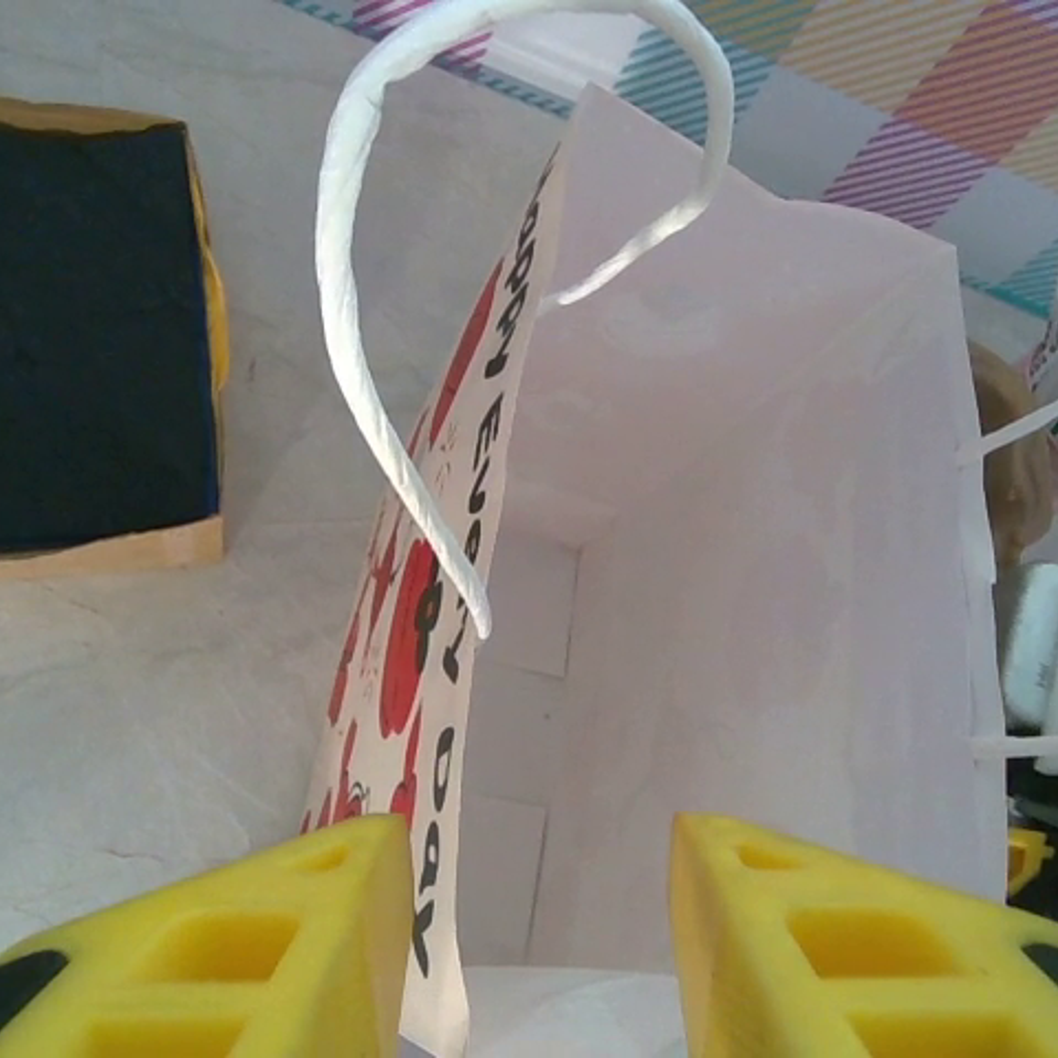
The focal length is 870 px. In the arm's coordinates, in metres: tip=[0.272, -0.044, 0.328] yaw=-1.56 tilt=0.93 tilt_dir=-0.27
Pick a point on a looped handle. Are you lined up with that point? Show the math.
Looped handle: pixel (338, 175)
Where the gripper would land if lowered vertically: (423, 881)
Gap right in the picture ≈ -0.030 m
Gap up in the picture ≈ 0.060 m
Picture right, in the arm's axes = (cos(yaw), sin(yaw)) = (cos(-1.56), sin(-1.56)) = (0.011, -1.000)
Picture up, in the arm's axes = (-sin(yaw), cos(yaw)) = (1.000, 0.011)
Move = gap right * picture right + gap up * picture up = -0.030 * (0.011, -1.000) + 0.060 * (1.000, 0.011) = (0.060, 0.031) m
New position = tip + move = (0.272, -0.044) + (0.060, 0.031) = (0.332, -0.013) m
Distance to move = sqrt(0.060^2 + 0.031^2) = 0.068 m
Lined up (within 0.02 m)? 0.068 >= 0.02, so no
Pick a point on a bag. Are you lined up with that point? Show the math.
Bag: pixel (726, 523)
Where the gripper would land if lowered vertically: (423, 881)
Gap right in the picture ≈ 0.131 m
Gap up in the picture ≈ 0.127 m
Picture right, in the arm's axes = (cos(yaw), sin(yaw)) = (cos(-1.56), sin(-1.56)) = (0.011, -1.000)
Picture up, in the arm's axes = (-sin(yaw), cos(yaw)) = (1.000, 0.011)
Move = gap right * picture right + gap up * picture up = 0.131 * (0.011, -1.000) + 0.127 * (1.000, 0.011) = (0.128, -0.130) m
New position = tip + move = (0.272, -0.044) + (0.128, -0.130) = (0.400, -0.174) m
Distance to move = sqrt(0.128^2 + (-0.130)^2) = 0.182 m
Lined up (within 0.02 m)? 0.182 >= 0.02, so no
